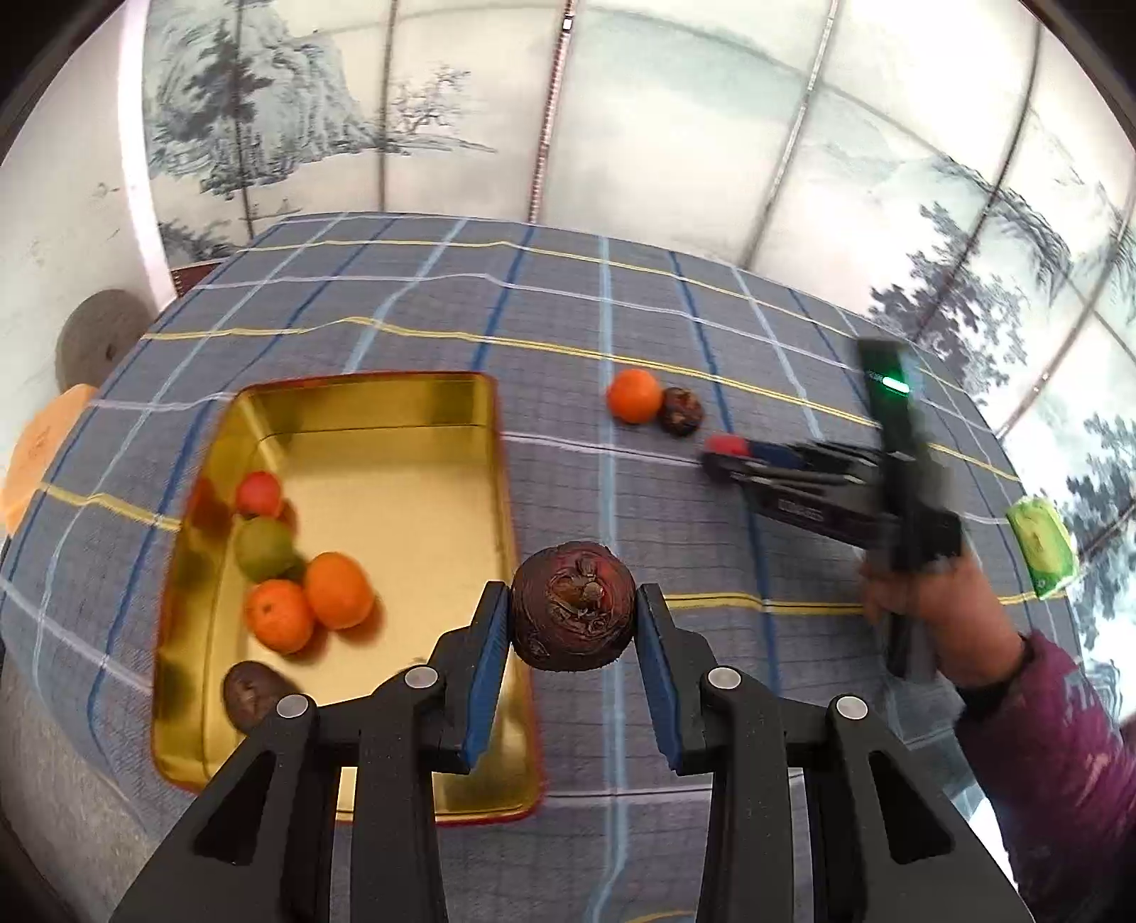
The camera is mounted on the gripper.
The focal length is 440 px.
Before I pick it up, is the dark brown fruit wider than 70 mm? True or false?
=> False.
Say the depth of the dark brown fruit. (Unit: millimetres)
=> 100 mm.
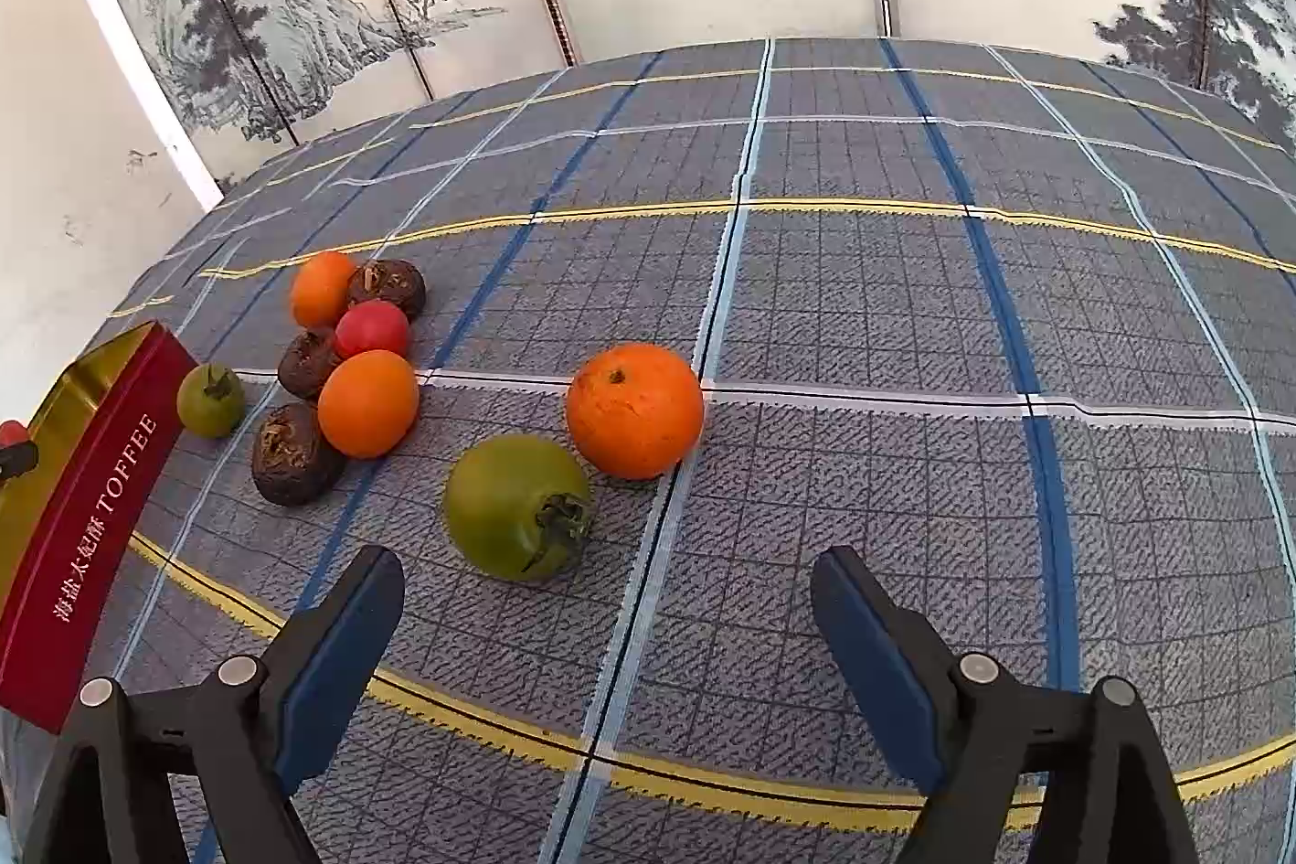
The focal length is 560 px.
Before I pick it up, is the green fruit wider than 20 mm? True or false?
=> True.
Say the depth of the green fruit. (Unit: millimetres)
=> 124 mm.
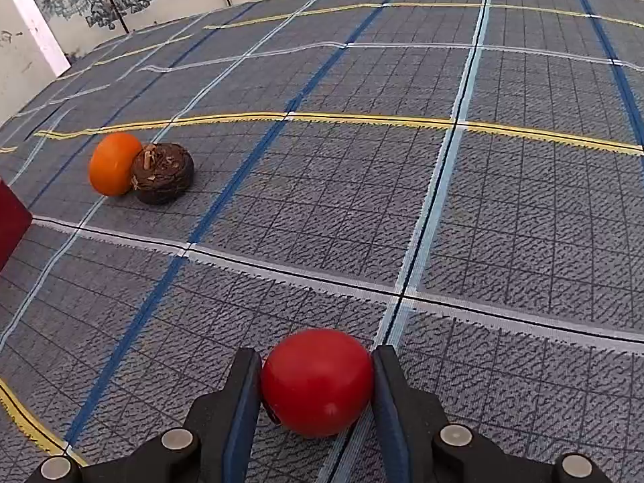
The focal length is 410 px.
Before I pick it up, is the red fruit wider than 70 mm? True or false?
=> False.
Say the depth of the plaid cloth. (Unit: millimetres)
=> 143 mm.
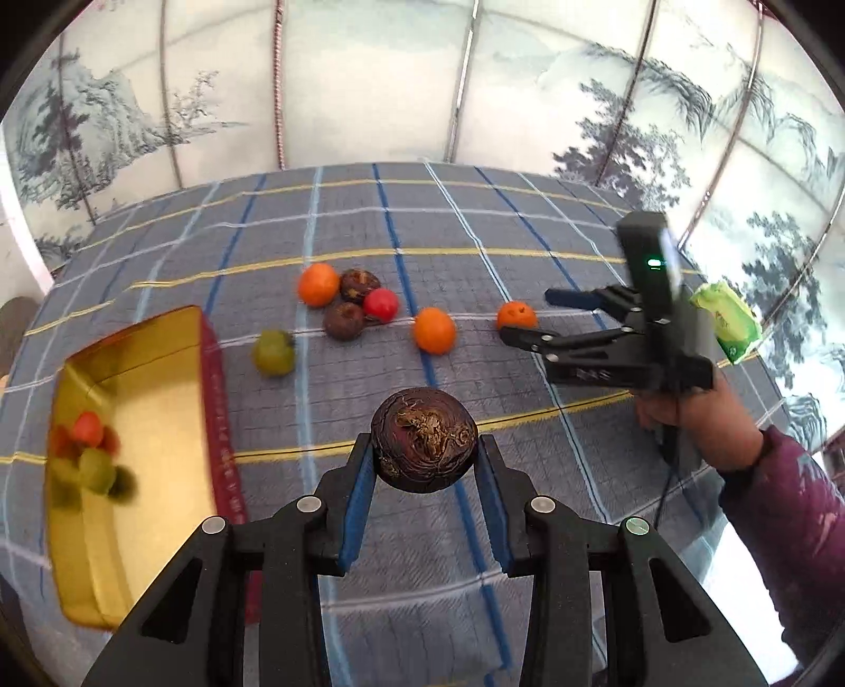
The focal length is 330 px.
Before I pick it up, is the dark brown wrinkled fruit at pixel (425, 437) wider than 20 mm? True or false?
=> True.
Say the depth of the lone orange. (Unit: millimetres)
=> 252 mm.
